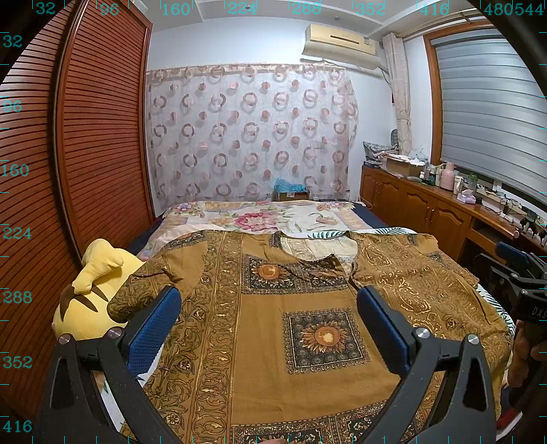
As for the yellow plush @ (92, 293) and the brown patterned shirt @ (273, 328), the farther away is the yellow plush.
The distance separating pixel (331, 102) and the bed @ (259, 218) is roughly 1.6 m.
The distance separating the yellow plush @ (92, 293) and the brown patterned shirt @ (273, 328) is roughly 0.5 m.
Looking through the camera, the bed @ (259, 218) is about 1.3 m away.
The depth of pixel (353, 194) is 2.3 m.
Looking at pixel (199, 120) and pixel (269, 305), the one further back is pixel (199, 120).
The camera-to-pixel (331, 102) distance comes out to 1.9 m.
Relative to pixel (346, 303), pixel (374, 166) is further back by 1.7 m.
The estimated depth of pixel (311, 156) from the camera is 2.1 m.
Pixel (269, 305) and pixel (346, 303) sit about 0.1 m from each other.
